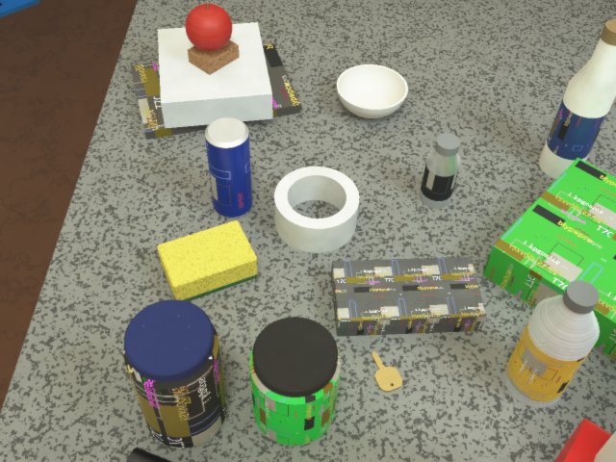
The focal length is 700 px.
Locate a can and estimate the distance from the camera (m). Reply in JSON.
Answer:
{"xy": [229, 166], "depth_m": 0.850}

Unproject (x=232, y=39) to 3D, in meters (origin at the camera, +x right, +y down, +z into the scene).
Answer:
(-0.116, -0.294, 1.076)

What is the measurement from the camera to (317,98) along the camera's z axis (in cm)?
109.0

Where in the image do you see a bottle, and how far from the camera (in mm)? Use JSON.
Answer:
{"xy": [553, 346], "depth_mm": 673}

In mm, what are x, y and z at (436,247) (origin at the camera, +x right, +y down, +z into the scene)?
(166, 22, 903)

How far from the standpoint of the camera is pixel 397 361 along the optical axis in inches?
31.25

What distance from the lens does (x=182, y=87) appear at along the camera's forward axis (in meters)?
0.999

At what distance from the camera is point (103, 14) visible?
2.366 m

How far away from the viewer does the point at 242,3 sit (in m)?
1.257

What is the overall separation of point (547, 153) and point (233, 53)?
0.474 meters

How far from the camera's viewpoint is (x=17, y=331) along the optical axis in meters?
1.560

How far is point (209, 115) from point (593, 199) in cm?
53.3

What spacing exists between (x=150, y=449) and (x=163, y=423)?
0.063 m

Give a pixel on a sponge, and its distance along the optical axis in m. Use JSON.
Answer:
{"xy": [208, 261], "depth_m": 0.829}

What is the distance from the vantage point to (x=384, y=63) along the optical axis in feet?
3.785

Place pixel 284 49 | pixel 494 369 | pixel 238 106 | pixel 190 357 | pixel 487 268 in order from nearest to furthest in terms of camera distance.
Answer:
pixel 190 357, pixel 494 369, pixel 487 268, pixel 238 106, pixel 284 49

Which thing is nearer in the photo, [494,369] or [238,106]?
[494,369]

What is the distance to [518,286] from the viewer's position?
33.11 inches

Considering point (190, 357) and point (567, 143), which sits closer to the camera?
point (190, 357)

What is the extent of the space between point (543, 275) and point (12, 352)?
3.889 feet
